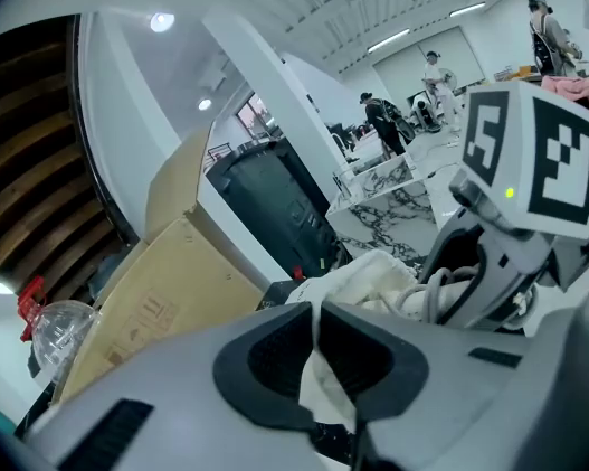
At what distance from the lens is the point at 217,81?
393.3cm

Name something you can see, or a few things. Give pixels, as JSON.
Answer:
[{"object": "cream bag", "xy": [376, 273]}]

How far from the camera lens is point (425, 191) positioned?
0.510 metres

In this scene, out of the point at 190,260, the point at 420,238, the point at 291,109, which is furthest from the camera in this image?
the point at 291,109

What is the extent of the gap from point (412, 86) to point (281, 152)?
495.6cm

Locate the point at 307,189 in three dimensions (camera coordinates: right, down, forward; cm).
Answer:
(10.4, -36.8, 131.5)

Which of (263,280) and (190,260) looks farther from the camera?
(263,280)

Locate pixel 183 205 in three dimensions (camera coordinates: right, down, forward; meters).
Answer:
(-0.257, -0.065, 0.356)

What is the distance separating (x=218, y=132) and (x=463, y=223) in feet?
22.791

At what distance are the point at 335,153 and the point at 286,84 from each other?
60.5 cm

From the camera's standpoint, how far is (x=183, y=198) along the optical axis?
1.189 ft

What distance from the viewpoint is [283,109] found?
0.999 metres

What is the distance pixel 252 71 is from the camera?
0.890m

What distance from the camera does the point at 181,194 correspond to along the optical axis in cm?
37.5

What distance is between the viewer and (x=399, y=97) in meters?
3.203

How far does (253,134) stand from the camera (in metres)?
5.208

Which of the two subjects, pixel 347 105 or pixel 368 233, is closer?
pixel 368 233

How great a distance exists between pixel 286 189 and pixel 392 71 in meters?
5.246
